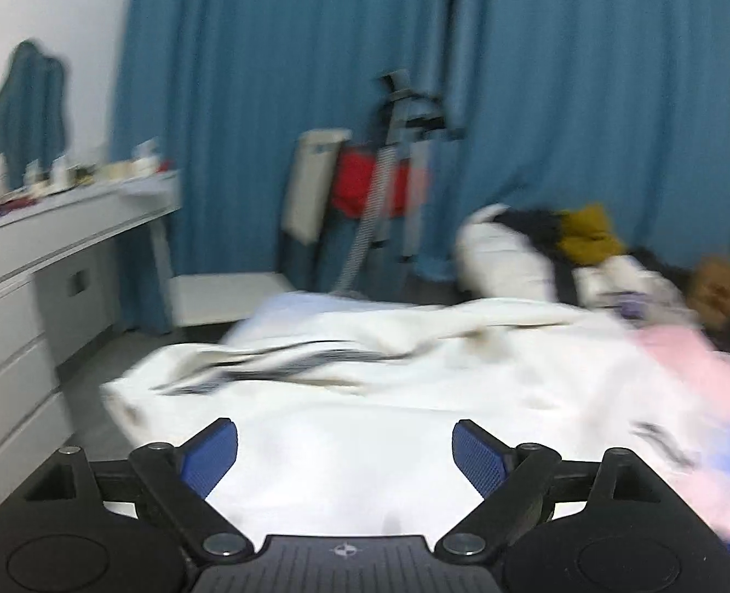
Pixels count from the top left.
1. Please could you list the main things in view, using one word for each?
Gripper, bedding, curtains, desk, drawers, mirror, chair, clothes
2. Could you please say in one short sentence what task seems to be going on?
The gripper may be about to tidy or handle the white bedding, though the exact task isn't clear.
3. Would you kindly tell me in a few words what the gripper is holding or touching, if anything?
Nothing; the jaws are open.
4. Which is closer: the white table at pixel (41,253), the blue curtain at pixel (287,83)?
The white table
